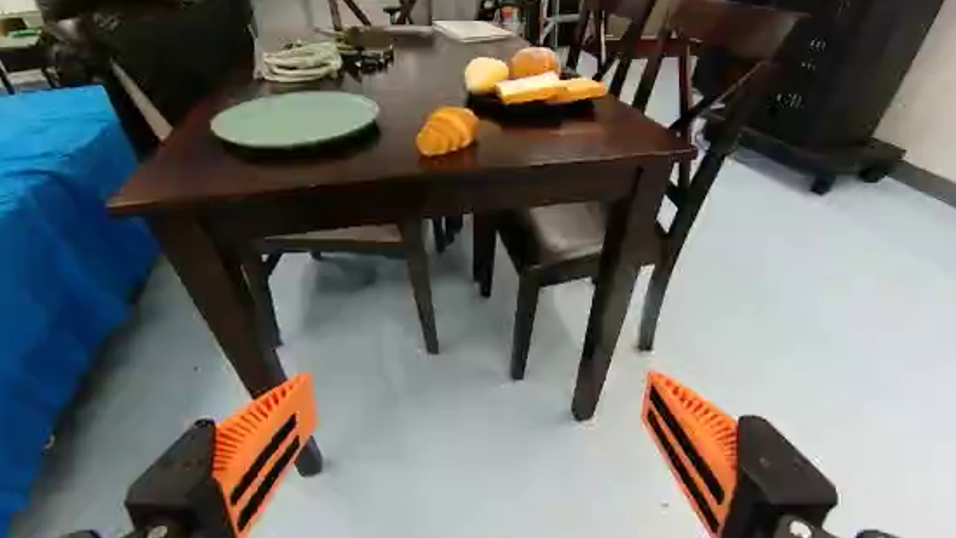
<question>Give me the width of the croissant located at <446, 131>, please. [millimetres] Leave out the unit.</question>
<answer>67</answer>
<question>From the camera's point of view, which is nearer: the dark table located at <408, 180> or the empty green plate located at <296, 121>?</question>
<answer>dark table</answer>
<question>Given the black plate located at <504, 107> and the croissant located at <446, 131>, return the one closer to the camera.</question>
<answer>croissant</answer>
